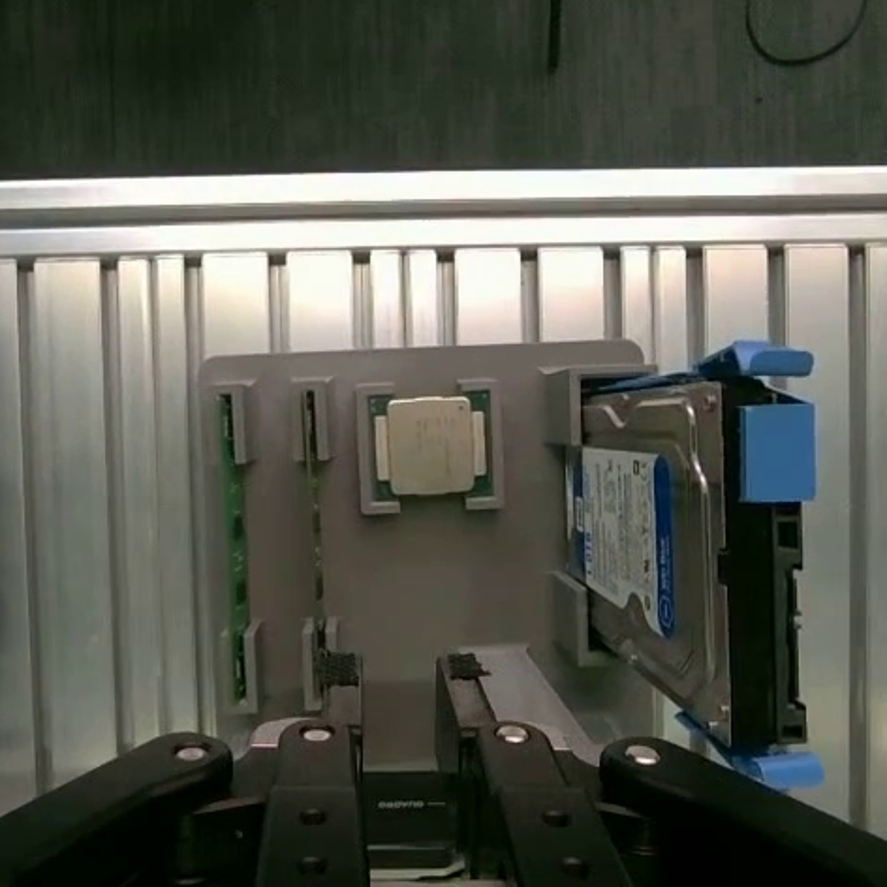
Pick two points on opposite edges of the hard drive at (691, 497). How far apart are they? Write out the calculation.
Physical span: about 10.3 cm
Endpoints: (691, 376), (691, 716)
Apparent span = 716 - 376 = 340 px
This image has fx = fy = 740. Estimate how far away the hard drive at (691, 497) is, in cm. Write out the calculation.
Distance from the camera = focal length * physical span / apparent span = 740 * 10.3 / 340 = 22.4 cm
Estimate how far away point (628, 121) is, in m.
1.210
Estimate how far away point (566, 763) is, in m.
0.103
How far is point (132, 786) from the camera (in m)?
0.090
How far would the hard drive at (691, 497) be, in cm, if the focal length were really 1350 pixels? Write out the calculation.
Distance from the camera = focal length * physical span / apparent span = 1350 * 10.3 / 340 = 40.9 cm
